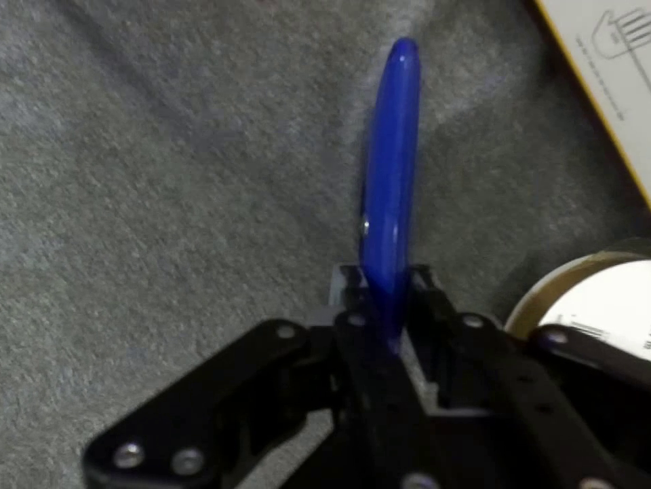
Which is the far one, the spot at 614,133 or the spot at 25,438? the spot at 25,438
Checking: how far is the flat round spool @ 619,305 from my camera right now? 0.202 metres
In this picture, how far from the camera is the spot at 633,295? 0.202 metres
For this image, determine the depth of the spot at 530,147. 0.211 metres
